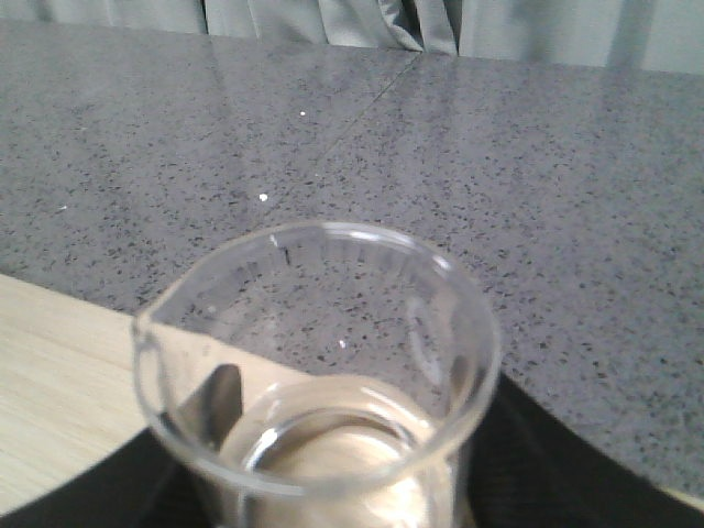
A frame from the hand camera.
1. Hey, which is nearer the camera, the surface at (x=83, y=160) or the surface at (x=426, y=310)?
the surface at (x=426, y=310)
2. Is the surface at (x=601, y=462) nearer to the camera than the surface at (x=101, y=113), or the other way round?
the surface at (x=601, y=462)
3. Which of the surface at (x=85, y=100) and the surface at (x=607, y=284) is at the greater distance from the camera?
the surface at (x=85, y=100)
4. Measure the straight-line distance from the surface at (x=601, y=462) to the surface at (x=83, y=160). Round it. Spell it out.
twenty-nine centimetres
5. what is distance of the surface at (x=19, y=307) to the camera
Round it. Spell it out.
seventeen centimetres
